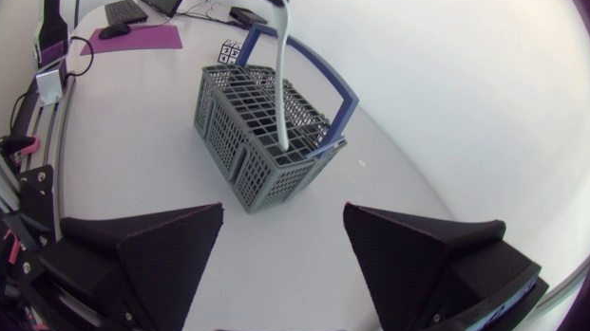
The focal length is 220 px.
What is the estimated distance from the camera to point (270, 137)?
0.839 ft

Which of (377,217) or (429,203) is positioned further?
(429,203)

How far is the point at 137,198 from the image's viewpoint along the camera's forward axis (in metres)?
0.24

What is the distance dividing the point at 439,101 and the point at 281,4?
0.67 m

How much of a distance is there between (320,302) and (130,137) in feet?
1.31

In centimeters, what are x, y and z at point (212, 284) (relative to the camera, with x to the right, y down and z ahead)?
(-9.9, 14.8, 22.4)

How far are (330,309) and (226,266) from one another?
162mm

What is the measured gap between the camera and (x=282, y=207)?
348mm

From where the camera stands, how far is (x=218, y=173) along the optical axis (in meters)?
0.33

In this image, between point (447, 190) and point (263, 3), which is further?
point (263, 3)

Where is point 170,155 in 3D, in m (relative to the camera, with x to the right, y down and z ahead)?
(-0.201, -0.015, 0.309)

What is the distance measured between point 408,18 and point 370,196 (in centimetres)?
63.1

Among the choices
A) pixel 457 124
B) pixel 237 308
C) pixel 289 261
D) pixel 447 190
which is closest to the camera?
pixel 237 308

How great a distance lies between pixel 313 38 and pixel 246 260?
3.082 ft

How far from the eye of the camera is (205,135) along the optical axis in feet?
1.14

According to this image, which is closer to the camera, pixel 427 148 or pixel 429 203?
pixel 429 203

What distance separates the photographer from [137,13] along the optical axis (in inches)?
21.36

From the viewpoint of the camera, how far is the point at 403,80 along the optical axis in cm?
64.7

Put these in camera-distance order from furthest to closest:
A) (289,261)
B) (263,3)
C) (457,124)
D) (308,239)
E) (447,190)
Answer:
(263,3)
(447,190)
(457,124)
(308,239)
(289,261)

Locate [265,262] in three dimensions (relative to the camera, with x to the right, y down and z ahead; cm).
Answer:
(-3.9, 13.4, 27.5)

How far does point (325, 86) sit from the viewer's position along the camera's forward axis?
0.77 m

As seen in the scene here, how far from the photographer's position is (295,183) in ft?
1.00

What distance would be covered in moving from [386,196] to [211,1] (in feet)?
5.25
